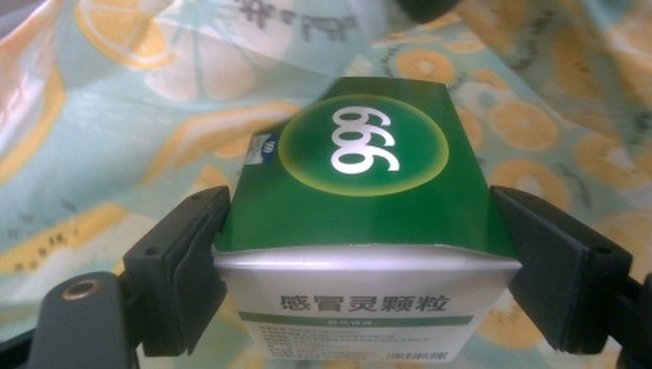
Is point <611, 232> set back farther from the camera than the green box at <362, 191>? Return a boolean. true
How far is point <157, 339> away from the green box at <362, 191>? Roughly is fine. My estimate is 5 centimeters.
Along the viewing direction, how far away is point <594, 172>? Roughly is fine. Estimated at 20 centimeters.
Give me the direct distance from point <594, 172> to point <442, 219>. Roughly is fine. Around 19 centimeters.
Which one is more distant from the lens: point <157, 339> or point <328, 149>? I think point <328, 149>.
